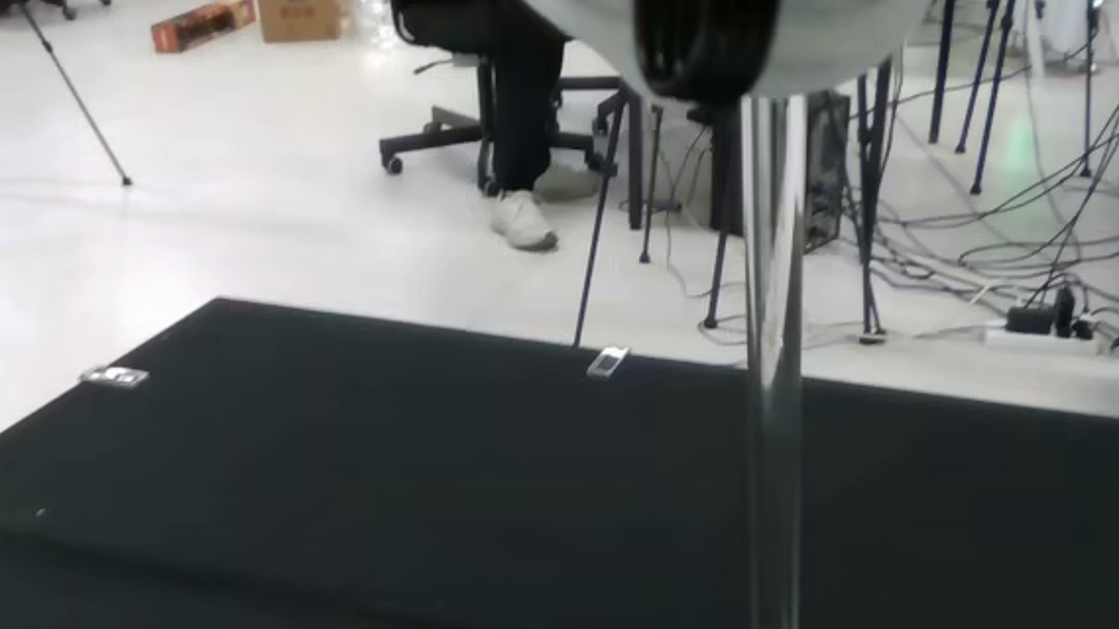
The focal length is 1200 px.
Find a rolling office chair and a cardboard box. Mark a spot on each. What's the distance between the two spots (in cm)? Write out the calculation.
Rolling office chair: at (457, 138), depth ≈ 374.2 cm
Cardboard box: at (299, 2), depth ≈ 500.3 cm
Gap across the image ≈ 118.3 cm
Depth gap = 500.3 - 374.2 = 126.1 cm
Total distance = √(gap across the image² + depth gap²) = √(118.3² + 126.1²) = 172.9 cm
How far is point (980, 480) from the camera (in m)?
0.732
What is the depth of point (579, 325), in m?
2.683
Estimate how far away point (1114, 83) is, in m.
4.240
